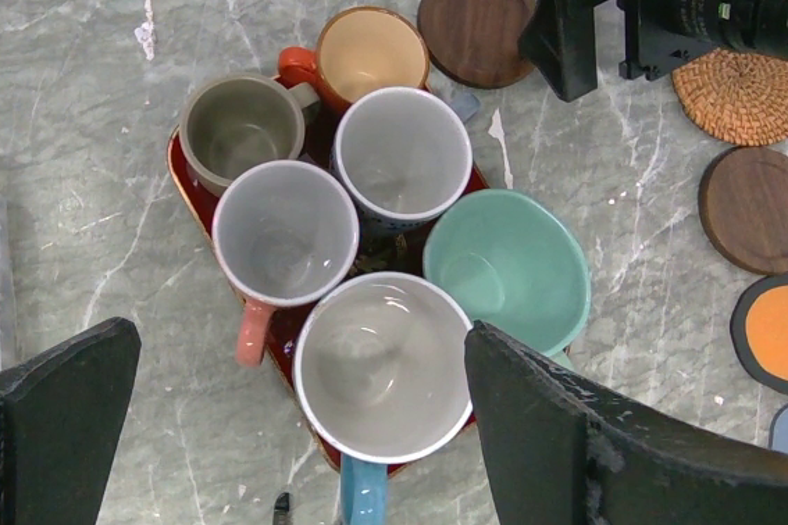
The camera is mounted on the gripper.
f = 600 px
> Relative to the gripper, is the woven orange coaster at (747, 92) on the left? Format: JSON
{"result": false}
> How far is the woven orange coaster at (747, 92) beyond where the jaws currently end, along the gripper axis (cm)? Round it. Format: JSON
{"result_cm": 28}
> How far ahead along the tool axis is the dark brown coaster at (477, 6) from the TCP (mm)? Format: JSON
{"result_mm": 314}
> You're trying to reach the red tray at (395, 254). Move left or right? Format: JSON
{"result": "right"}
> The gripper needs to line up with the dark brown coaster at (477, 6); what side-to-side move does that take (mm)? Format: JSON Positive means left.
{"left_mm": -109}
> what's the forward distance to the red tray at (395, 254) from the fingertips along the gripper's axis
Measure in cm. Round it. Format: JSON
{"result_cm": 16}
